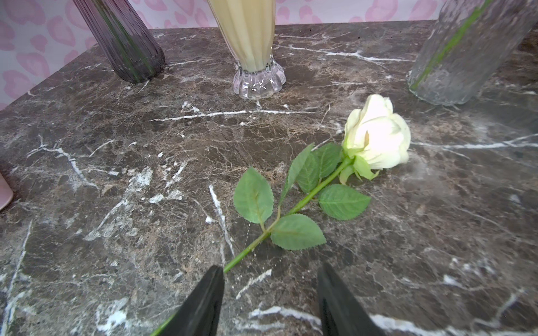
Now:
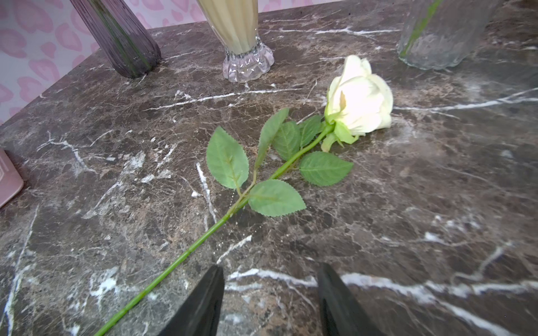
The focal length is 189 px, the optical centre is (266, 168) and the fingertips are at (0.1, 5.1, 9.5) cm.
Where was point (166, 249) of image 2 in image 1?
[181, 281]
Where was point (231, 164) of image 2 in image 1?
[256, 199]
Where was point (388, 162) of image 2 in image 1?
[404, 199]
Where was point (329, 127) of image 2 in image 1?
[349, 160]
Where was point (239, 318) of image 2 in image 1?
out of view
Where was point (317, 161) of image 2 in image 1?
[336, 194]
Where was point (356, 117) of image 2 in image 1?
[376, 154]
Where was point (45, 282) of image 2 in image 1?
[44, 312]
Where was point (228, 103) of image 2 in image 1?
[239, 121]
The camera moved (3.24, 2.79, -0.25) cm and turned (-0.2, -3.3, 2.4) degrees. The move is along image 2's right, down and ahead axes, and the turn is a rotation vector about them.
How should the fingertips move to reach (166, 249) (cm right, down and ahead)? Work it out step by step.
Match in image 1: (181, 281)
Lens distortion: small
With the camera's turn undone = (181, 281) rotated by (0.2, 3.3, -2.4) degrees = (199, 281)
Disparity in x = 199 - 166 = 33 px
Pixels from centre = 199 - 266 = -67 px
Depth = (focal length * move right - pixels from centre * move ahead) / disparity = (189 * 3.24 - (-67) * (-0.25)) / 33 = (612.36 - 16.75) / 33 = 595.61 / 33 = 18.0 cm
Right of the camera ~ -9.5 cm
Down from the camera ~ 7.3 cm
Offset = (right, down, depth) - fingertips = (-9.5, 7.3, 18.0) - (0.1, 5.1, 9.5) = (-9.6, 2.2, 8.5) cm
Between the fingers? no
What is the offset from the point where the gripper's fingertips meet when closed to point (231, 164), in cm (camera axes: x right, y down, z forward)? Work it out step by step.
Match in image 1: (256, 199)
Lens distortion: small
With the camera's turn undone = (256, 199) rotated by (0.2, 3.3, -2.4) degrees = (268, 198)
Disparity in x = 268 - 231 = 37 px
Pixels from centre = 268 - 266 = 2 px
Depth = (focal length * move right - pixels from centre * move ahead) / disparity = (189 * 3.24 - 2 * (-0.25)) / 37 = (612.36 - (-0.5)) / 37 = 612.86 / 37 = 16.6 cm
Right of the camera = (x - centre x) * depth / focal length = (231 - 266) * 16.6 / 189 = -3.1 cm
Down from the camera = (y - centre y) * depth / focal length = (164 - 168) * 16.6 / 189 = -0.4 cm
Offset = (right, down, depth) - fingertips = (-3.1, -0.4, 16.6) - (0.1, 5.1, 9.5) = (-3.2, -5.5, 7.1) cm
Between the fingers? no
